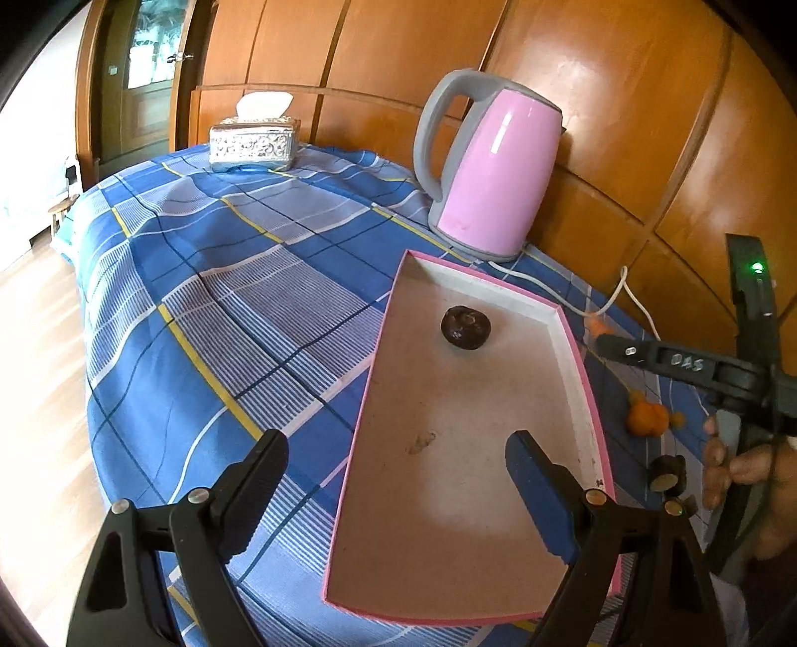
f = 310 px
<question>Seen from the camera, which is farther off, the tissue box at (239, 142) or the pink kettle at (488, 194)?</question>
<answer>tissue box</answer>
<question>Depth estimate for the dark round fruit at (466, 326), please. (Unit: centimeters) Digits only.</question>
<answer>24.9</answer>
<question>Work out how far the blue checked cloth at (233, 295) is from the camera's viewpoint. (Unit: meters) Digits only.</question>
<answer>0.239</answer>
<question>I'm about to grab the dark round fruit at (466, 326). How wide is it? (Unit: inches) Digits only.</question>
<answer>1.7</answer>
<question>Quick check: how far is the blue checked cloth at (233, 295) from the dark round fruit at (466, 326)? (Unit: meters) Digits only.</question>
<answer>0.203</answer>
